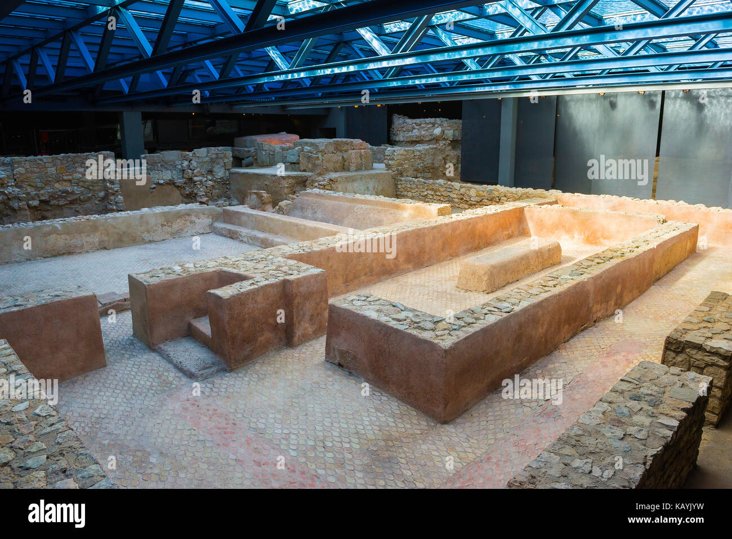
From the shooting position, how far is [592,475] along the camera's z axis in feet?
9.04

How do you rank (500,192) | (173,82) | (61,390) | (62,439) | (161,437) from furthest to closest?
(500,192) > (173,82) > (61,390) > (161,437) > (62,439)

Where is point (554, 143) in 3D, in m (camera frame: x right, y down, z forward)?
(5.50, -3.67, 14.79)

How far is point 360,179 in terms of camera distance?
15.3m

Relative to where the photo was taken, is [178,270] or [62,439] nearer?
[62,439]

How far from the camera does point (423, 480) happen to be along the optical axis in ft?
12.8

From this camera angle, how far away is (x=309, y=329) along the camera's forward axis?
20.8 feet

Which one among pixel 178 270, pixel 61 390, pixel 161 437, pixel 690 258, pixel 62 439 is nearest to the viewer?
pixel 62 439

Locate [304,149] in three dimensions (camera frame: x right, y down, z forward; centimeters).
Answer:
(-184, -361, 1530)

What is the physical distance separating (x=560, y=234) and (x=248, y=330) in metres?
7.43

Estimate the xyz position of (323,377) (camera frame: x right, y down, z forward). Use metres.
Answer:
(-0.46, 1.15, 5.46)

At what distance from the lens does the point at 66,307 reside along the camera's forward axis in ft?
17.9

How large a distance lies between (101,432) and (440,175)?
1547 cm

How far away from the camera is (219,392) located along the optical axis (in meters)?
5.21

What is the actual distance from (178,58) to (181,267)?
300 centimetres

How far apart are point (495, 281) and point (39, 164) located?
11545 millimetres

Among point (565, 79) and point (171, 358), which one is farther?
point (565, 79)

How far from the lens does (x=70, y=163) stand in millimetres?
13039

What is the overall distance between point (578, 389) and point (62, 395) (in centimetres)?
506

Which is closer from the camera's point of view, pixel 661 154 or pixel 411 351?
pixel 411 351

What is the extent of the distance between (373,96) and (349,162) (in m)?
2.30

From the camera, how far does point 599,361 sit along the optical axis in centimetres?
525

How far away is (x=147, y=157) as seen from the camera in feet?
49.6
